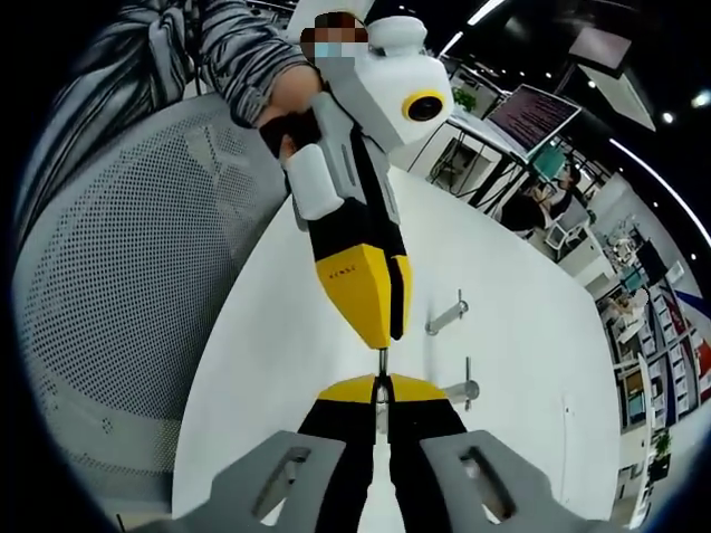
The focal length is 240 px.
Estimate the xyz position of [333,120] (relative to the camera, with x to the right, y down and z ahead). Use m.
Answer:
(-0.012, -0.074, 0.103)

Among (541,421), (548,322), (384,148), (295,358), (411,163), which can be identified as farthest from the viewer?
(411,163)

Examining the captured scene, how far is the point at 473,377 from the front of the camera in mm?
247

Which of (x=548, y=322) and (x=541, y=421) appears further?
(x=548, y=322)

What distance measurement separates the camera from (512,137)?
48.4 centimetres

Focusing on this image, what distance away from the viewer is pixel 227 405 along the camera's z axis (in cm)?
15.3

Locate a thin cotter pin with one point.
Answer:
[382, 364]

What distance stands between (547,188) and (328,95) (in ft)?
7.926

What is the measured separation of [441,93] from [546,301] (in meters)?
0.545

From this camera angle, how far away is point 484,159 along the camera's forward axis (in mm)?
1646

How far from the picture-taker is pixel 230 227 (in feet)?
0.796

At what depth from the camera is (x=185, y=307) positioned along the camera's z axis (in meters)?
0.187

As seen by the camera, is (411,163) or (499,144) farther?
(411,163)

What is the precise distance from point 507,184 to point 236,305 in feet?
6.871

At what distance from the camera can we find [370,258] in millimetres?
101

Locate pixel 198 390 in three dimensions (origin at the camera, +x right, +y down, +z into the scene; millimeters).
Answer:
(-138, 105, 150)

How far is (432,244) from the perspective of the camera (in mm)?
370

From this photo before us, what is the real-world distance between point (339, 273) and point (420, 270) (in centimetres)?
23.8
